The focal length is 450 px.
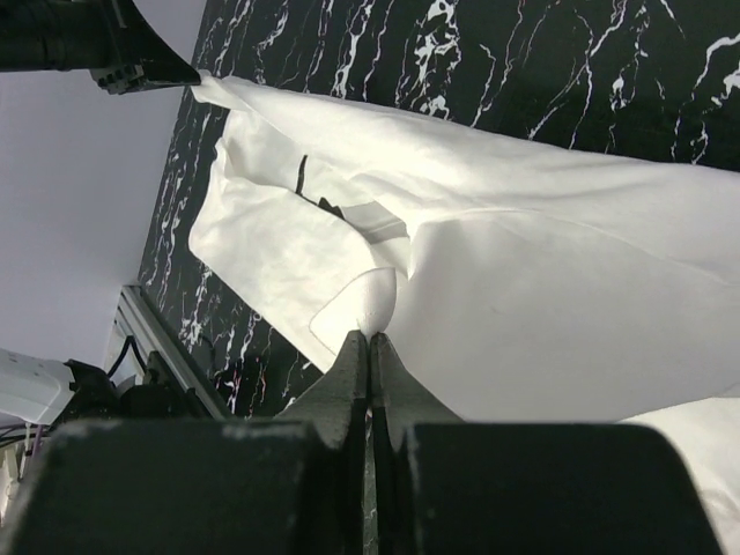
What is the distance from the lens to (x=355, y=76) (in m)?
0.430

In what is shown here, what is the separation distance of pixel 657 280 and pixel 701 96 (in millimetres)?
100

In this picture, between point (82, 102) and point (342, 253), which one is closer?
point (342, 253)

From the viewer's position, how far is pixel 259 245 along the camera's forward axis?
0.501 m

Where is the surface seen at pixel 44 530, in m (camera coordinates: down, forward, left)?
(0.016, 0.030, 0.022)

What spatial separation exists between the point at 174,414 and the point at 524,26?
585 millimetres

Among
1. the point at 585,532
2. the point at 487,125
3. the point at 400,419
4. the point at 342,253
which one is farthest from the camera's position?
the point at 342,253

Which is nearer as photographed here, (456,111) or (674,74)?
(674,74)

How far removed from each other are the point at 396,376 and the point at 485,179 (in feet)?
0.690

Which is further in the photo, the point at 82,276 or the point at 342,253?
the point at 82,276

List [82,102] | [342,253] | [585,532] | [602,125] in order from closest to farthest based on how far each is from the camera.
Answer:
[585,532], [602,125], [342,253], [82,102]

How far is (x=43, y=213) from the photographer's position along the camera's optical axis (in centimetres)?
70.7

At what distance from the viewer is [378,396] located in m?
0.092

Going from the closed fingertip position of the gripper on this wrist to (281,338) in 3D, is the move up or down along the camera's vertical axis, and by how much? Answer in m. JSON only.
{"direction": "down", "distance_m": 0.039}

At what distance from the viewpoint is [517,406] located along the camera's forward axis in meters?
0.245

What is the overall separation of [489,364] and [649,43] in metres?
0.204

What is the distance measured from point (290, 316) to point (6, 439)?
792 millimetres

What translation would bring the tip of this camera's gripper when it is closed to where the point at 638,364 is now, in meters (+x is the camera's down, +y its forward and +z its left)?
(0.023, 0.083, -0.139)

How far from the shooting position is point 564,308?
25.5cm

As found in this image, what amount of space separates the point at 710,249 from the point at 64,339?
0.948 m

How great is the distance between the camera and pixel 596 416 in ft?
0.772

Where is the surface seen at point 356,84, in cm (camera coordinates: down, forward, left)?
(-18.7, 42.8, 1.7)

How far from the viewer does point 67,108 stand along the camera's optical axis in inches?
26.23

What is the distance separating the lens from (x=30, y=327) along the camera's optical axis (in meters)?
0.771

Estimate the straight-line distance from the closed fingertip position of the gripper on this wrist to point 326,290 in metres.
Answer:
0.277

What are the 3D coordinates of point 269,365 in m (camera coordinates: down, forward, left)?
(0.090, 0.489, 0.113)

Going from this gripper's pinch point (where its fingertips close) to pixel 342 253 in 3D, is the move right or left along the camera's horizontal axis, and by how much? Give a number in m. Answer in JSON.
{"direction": "left", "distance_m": 0.027}
